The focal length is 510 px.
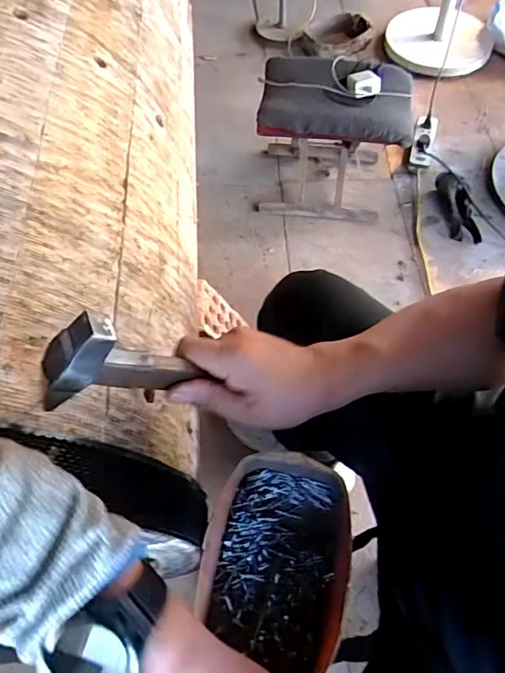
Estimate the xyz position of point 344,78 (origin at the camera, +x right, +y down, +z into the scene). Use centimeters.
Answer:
(19.5, -54.8, 109.2)

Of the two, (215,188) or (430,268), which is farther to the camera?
(215,188)

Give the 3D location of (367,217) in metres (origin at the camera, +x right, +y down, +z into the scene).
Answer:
(0.281, -0.291, 1.262)

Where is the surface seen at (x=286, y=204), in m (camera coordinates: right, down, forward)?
(0.085, -0.327, 1.271)

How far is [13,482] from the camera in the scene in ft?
0.770

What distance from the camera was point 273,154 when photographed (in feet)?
4.587

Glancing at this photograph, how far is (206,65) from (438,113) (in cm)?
70.5

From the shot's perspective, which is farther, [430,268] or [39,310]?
[430,268]

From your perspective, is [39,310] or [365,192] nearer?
[39,310]

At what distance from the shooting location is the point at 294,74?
111.6cm

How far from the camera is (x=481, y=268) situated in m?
1.169

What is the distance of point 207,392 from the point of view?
1.267 ft

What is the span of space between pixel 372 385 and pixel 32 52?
46.7cm

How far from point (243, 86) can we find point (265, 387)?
141.4cm

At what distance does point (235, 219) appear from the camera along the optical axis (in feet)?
4.126

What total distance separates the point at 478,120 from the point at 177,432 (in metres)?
1.356

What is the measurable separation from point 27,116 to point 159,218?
0.526 ft

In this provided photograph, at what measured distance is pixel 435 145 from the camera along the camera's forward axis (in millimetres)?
1368

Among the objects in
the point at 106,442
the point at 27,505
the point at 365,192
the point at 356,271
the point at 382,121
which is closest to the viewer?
the point at 27,505

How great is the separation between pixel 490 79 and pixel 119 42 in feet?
4.254

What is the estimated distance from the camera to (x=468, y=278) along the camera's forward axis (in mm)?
1169

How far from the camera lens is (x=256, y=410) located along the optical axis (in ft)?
1.287

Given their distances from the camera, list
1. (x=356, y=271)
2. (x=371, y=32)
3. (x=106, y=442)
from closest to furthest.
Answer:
1. (x=106, y=442)
2. (x=356, y=271)
3. (x=371, y=32)
